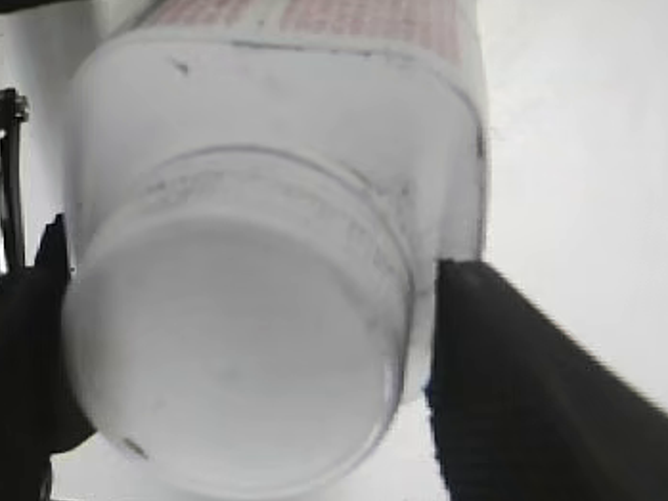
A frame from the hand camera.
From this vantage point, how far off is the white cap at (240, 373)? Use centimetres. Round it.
10
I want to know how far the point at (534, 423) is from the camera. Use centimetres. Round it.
9
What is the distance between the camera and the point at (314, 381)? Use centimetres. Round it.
10
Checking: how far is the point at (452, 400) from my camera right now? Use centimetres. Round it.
11
